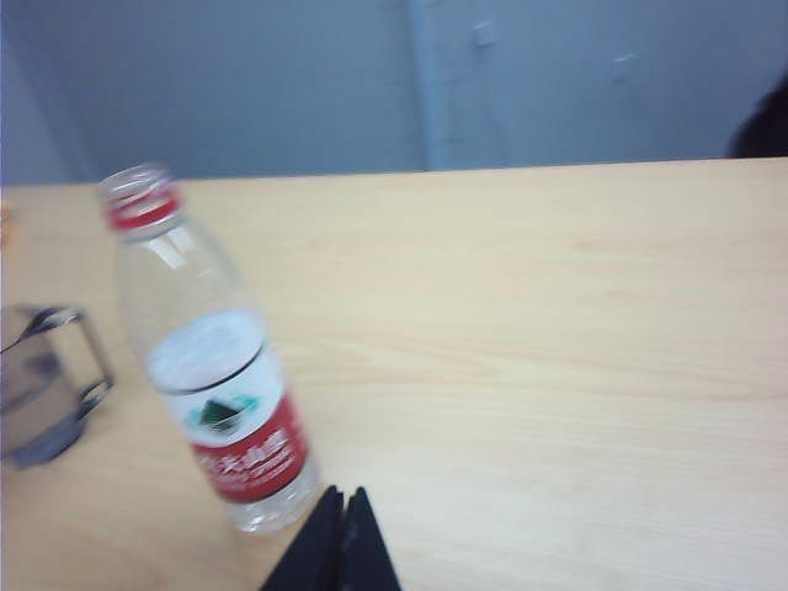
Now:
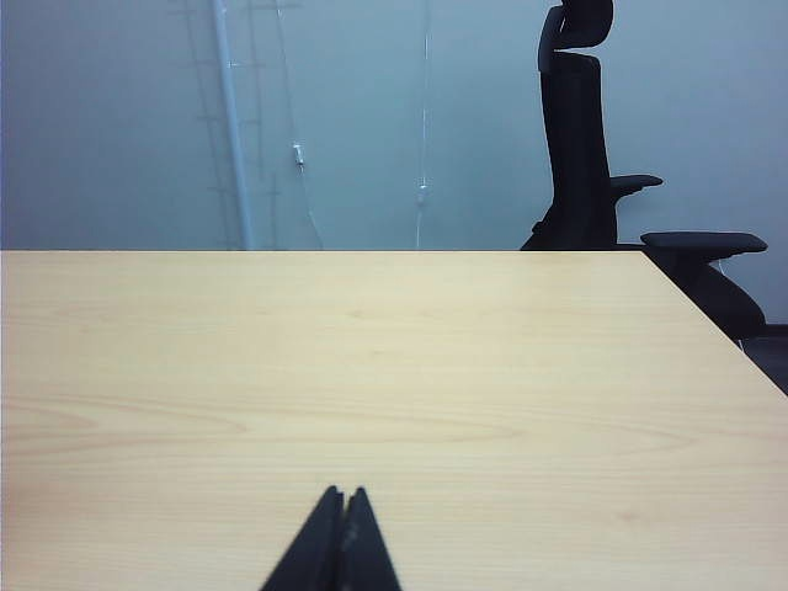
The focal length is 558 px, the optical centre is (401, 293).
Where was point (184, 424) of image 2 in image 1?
[440, 363]
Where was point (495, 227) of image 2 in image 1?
[711, 100]
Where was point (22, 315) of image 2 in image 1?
[281, 247]
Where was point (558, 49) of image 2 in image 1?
out of view
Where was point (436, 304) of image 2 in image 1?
[674, 234]
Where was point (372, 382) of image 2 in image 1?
[614, 328]
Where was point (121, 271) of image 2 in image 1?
[349, 198]
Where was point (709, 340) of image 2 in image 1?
out of view
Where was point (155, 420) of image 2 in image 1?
[415, 358]
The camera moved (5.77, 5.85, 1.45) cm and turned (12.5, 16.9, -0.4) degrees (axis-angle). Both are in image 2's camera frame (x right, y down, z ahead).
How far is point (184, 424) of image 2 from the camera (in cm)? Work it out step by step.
Match in image 1: (440, 363)
Lens distortion: small
Corrected for the turn = (440, 363) rotated by (-12.5, -16.9, 0.4) degrees = (269, 496)
Shift in x = 269 - 184 = 85 px
Pixels from centre = 269 - 401 = -132 px
Depth = (focal length × move right - pixels from centre × move ahead) / shift = (558 × 5.77 - (-132) × 1.45) / 85 = (3219.66 - (-191.4)) / 85 = 3411.06 / 85 = 40.1 cm
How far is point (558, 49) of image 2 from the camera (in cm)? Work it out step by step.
Match in image 1: out of view, so can't triangulate
Depth by eye ≈ 121.5 cm
